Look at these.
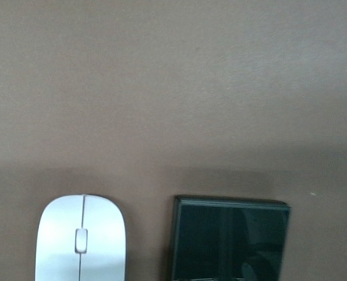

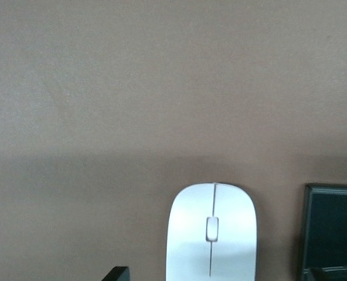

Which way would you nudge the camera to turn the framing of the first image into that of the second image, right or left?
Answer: left
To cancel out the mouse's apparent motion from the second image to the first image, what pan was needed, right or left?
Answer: left
